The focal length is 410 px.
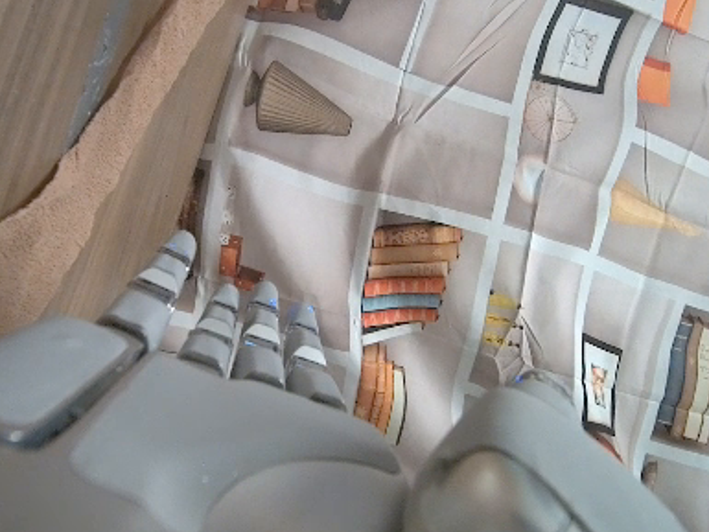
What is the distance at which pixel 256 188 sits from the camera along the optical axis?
1.602ft

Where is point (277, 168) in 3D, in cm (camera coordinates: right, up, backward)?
(-9.7, 11.0, -49.8)

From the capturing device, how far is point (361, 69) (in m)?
0.53

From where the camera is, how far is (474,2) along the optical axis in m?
0.55

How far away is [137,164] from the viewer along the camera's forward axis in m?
0.30

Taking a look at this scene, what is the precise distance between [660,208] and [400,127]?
1.188ft

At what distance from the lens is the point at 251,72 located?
1.595 ft

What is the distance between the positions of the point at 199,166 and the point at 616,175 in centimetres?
52.7

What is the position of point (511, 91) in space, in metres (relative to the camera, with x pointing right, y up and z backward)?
(0.196, 0.206, -0.568)

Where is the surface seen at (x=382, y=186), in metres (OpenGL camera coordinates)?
(0.031, 0.091, -0.528)

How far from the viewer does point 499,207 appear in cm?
53.8

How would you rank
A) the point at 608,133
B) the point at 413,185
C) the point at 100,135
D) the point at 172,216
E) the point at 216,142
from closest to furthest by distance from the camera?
the point at 100,135, the point at 172,216, the point at 216,142, the point at 413,185, the point at 608,133

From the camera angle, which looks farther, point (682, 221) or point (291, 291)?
point (682, 221)

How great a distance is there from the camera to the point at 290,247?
19.64 inches

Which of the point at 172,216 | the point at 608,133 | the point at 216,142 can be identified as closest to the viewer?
the point at 172,216

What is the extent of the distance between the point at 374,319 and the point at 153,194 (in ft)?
0.98

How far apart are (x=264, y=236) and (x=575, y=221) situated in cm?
39.2

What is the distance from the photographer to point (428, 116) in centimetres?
54.5

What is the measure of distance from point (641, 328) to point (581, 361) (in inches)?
4.87

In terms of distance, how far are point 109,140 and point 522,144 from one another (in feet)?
1.58

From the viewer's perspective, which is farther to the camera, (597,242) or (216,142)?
(597,242)

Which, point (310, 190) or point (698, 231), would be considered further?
point (698, 231)

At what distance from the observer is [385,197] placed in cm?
52.7
